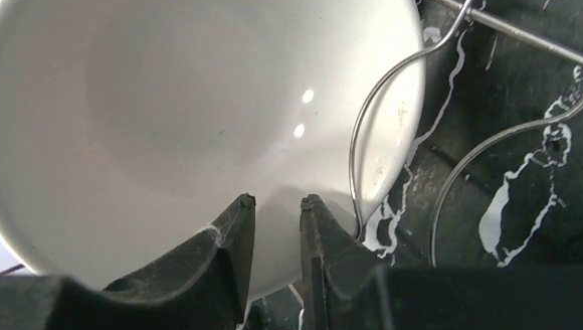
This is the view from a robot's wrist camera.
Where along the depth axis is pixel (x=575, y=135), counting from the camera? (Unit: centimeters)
13.5 cm
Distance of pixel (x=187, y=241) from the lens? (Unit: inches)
3.9 in
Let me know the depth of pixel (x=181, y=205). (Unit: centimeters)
14.9 cm
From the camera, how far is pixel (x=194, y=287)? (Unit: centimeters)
7.6 cm
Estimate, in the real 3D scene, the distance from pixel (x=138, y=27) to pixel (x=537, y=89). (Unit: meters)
0.128 m
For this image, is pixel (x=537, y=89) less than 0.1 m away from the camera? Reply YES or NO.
NO
